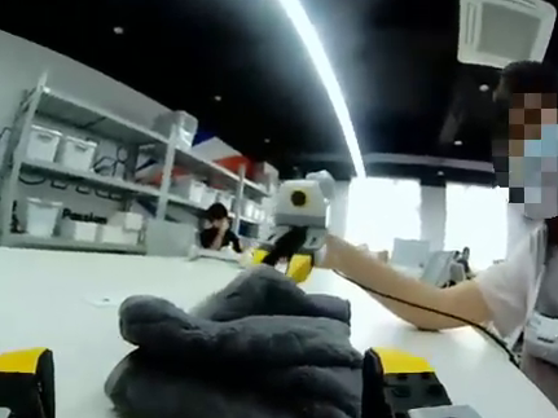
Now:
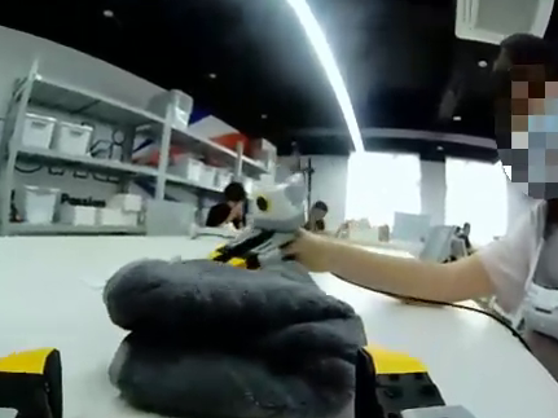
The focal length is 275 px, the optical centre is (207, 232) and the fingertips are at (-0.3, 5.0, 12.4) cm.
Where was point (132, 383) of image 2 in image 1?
[126, 398]
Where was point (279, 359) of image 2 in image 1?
[278, 396]
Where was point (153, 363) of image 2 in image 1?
[153, 381]
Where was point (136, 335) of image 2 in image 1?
[141, 352]
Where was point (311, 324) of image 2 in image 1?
[315, 368]
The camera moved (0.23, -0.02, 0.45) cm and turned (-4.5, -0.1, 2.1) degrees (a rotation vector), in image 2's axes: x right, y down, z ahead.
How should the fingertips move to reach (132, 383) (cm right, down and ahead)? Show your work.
In image 1: (126, 398)
Lens distortion: too large to triangulate
Estimated depth ~ 13.1 cm
Right of the camera ~ -4.1 cm
Down from the camera ~ 8.3 cm
Offset = (right, down, depth) - fingertips = (-4.1, 8.3, 13.1) - (-0.3, 5.0, 12.4) = (-3.8, 3.3, 0.7) cm
Between the fingers? no
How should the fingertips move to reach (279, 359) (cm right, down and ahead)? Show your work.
In image 1: (278, 396)
Lens distortion: too large to triangulate
Estimated depth ~ 13.9 cm
Right of the camera ~ 4.0 cm
Down from the camera ~ 7.1 cm
Offset = (right, down, depth) - fingertips = (4.0, 7.1, 13.9) - (-0.3, 5.0, 12.4) = (4.3, 2.1, 1.5) cm
Between the fingers? no
